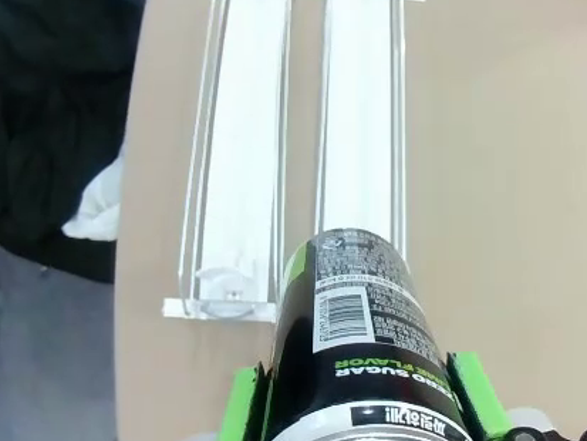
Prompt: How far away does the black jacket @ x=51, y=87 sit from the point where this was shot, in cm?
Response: 93.2 cm

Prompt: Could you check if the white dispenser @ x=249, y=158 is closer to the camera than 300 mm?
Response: no

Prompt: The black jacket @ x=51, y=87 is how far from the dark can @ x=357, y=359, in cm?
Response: 100.5 cm

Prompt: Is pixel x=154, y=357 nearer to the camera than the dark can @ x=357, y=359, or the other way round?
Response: the dark can @ x=357, y=359

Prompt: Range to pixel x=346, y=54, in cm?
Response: 53.3 cm

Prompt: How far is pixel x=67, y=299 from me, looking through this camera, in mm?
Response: 1425 mm

